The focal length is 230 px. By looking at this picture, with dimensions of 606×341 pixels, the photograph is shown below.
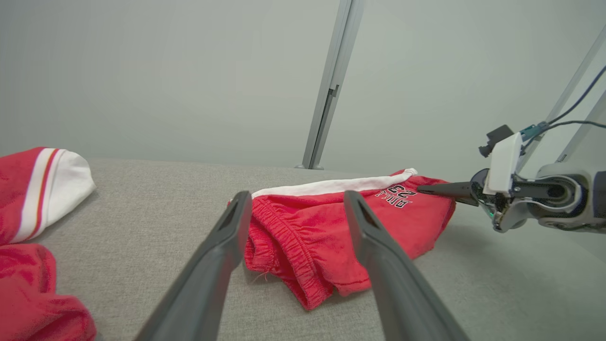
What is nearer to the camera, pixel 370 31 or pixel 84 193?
pixel 84 193

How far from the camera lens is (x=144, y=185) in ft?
0.99

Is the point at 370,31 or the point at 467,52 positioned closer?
the point at 370,31

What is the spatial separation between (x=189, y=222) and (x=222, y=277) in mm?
212

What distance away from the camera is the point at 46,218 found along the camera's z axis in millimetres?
200

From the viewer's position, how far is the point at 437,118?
833mm

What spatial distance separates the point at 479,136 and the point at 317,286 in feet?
3.45

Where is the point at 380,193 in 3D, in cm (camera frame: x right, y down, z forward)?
(11.6, 4.4, 35.0)

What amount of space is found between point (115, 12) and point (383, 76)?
2.202 ft

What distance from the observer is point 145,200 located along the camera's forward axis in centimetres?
27.4

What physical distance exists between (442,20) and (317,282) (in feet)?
2.64

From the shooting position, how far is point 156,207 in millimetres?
265

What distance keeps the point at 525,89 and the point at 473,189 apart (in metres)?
0.91

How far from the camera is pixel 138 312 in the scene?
164 millimetres

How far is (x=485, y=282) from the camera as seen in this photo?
264mm

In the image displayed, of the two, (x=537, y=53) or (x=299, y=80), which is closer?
(x=299, y=80)

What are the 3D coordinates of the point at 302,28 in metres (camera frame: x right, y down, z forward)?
(0.000, -0.335, 0.572)

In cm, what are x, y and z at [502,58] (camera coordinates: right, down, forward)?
(68.4, -36.5, 77.3)

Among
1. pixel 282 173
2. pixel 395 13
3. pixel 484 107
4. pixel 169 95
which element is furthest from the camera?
pixel 484 107

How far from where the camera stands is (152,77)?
52.5 cm

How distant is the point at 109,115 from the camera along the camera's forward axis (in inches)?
21.05

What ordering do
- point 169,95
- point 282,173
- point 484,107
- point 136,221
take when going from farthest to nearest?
point 484,107, point 169,95, point 282,173, point 136,221

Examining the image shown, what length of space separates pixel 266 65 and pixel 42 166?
0.48m
